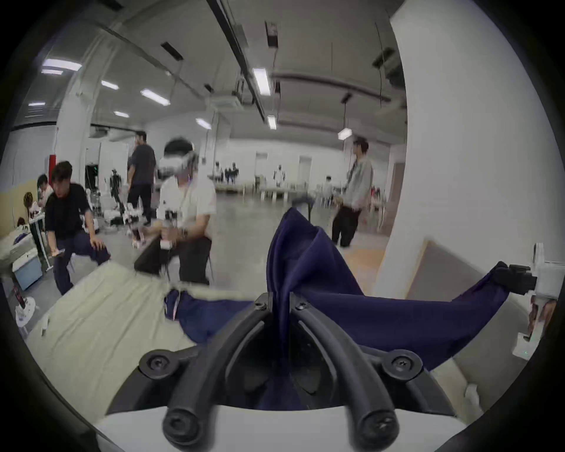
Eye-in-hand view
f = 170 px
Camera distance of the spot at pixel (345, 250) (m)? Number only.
2.56

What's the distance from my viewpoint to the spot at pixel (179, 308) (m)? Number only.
0.56

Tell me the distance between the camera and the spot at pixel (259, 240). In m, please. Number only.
2.74

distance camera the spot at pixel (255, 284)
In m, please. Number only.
1.63

